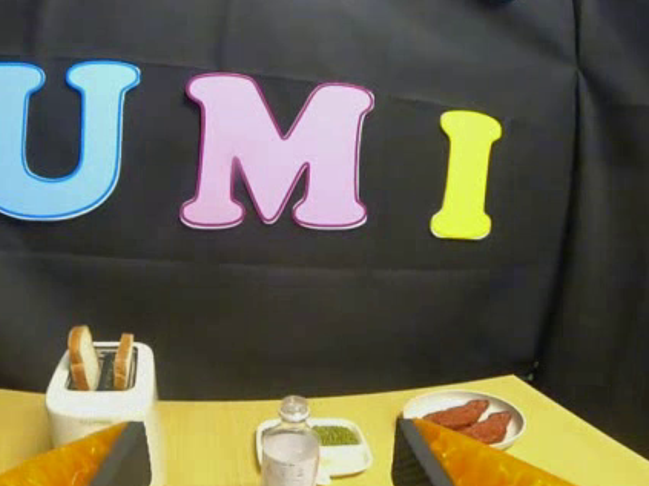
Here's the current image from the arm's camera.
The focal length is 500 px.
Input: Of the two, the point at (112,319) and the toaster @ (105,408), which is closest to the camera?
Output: the toaster @ (105,408)
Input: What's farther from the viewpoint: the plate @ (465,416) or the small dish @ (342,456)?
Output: the plate
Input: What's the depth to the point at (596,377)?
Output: 1.102 meters
